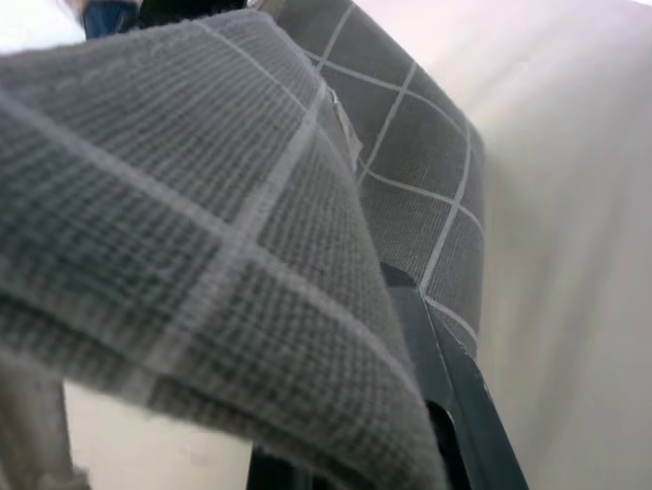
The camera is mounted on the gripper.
Q: Nearer to camera: the surface at (x=47, y=349), or the surface at (x=465, y=364)?
[A] the surface at (x=465, y=364)
[B] the surface at (x=47, y=349)
A: B
Q: Estimate how far the surface at (x=406, y=104) lies from the surface at (x=201, y=31) in the physical scene.
[A] 3.6 in
[B] 7.1 in
[C] 1.8 in
[D] 14.0 in
A: A
Q: The surface at (x=201, y=31) — depth?
[A] 5.4 in
[B] 3.7 in
[C] 7.7 in
[D] 2.6 in
A: D
Q: The surface at (x=542, y=291) — depth?
[A] 9.2 in
[B] 6.0 in
[C] 2.5 in
[D] 3.9 in
A: B
Q: Compute the norm of the vector from the surface at (x=465, y=364) to the surface at (x=542, y=291).
[A] 4.0 in
[B] 8.0 in
[C] 11.4 in
[D] 5.7 in
A: A
Q: Where along the depth axis is the surface at (x=616, y=236), counting from the camera?
[A] 12.1 in
[B] 6.1 in
[C] 23.9 in
A: B
Q: How far is the surface at (x=603, y=325) from where the picture was taken?
[A] 7.7 in
[B] 3.7 in
[C] 5.4 in
A: C
Q: What's the range from the camera to the surface at (x=406, y=104)?
[A] 5.6 in
[B] 8.9 in
A: A
